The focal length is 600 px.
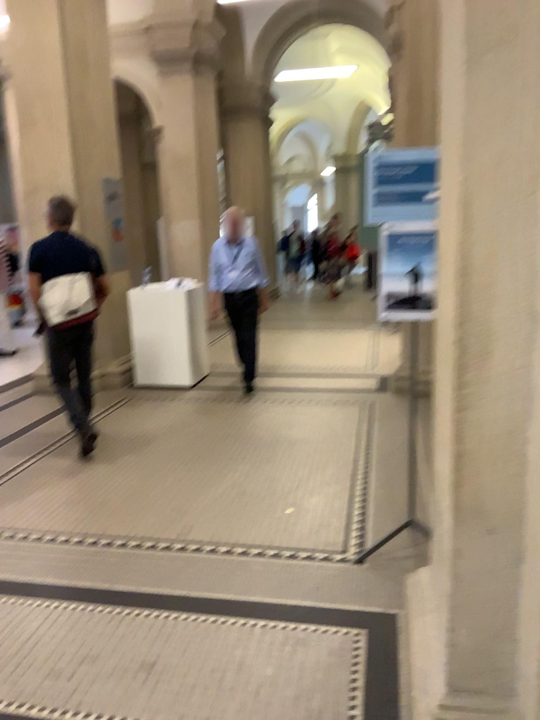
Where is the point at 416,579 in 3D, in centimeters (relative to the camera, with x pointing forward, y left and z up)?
(213, -51, -78)

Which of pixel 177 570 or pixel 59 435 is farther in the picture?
pixel 59 435

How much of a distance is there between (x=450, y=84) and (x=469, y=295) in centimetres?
49

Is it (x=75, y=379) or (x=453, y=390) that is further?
(x=75, y=379)

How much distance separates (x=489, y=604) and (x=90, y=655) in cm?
146

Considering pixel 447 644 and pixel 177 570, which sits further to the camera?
pixel 177 570

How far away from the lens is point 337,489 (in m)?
3.52

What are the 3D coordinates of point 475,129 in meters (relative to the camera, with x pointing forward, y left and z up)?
(1.32, -0.45, 0.50)

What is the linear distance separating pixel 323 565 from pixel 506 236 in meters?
1.84

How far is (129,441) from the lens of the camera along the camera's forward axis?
4461mm

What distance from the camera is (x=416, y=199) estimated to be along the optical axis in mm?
2551

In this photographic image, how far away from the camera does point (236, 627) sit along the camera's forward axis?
231 cm

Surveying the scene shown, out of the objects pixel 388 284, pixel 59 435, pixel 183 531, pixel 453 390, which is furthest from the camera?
pixel 59 435

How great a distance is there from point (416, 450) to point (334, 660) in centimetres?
208

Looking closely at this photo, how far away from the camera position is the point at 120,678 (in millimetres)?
2070

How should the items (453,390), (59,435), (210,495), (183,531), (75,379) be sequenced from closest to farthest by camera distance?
1. (453,390)
2. (183,531)
3. (210,495)
4. (75,379)
5. (59,435)

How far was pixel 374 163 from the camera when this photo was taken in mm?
2557

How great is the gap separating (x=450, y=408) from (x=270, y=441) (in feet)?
9.51

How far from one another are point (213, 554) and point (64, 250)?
7.83 ft

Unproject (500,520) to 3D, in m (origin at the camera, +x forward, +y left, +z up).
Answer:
(1.48, -0.56, -0.40)

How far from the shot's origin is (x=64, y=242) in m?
4.13

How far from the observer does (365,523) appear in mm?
3082

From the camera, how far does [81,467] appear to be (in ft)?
13.1
